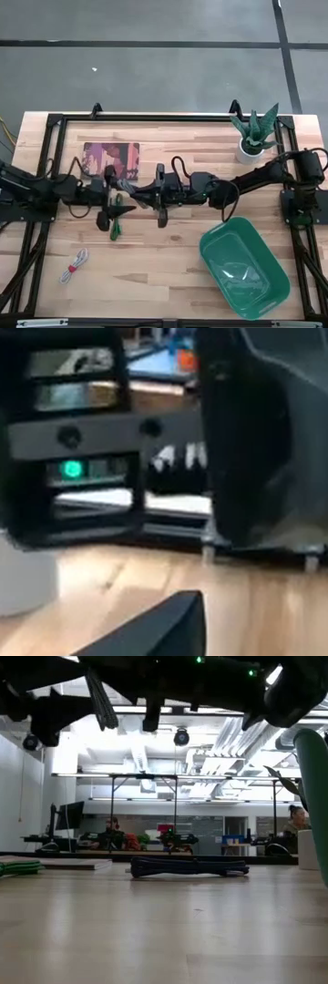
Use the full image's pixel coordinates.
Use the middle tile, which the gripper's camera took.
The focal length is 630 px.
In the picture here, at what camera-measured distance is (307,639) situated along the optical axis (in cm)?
51.4

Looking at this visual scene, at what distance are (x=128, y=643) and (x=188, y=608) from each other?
0.014m

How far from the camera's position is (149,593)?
1.951 feet

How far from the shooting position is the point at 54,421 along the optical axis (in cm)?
17.2

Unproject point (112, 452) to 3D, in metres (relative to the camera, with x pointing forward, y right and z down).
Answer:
(0.169, -0.012, -0.010)

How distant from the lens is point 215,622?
543mm

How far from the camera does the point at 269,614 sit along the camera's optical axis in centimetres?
55.5

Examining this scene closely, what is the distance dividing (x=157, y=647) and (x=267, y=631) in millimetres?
461

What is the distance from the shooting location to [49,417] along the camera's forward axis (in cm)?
17.2

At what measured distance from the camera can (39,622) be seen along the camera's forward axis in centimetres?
54.7

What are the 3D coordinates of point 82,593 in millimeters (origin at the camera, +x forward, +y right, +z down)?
(595, -70, 92)

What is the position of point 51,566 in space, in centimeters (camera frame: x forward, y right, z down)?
(57.9, -9.3, 6.5)

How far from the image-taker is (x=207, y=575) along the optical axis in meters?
0.630

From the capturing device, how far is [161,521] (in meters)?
0.724
